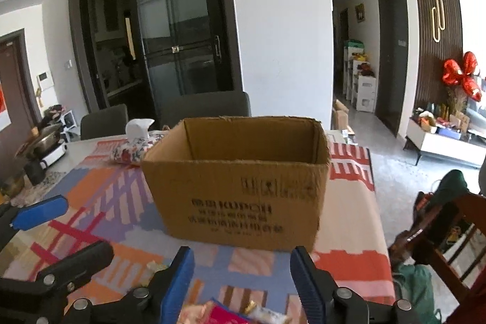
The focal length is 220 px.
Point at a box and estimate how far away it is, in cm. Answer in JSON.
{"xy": [241, 182], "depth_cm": 23.8}
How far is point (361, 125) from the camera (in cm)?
254.7
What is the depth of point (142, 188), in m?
0.480
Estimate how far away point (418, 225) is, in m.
0.351
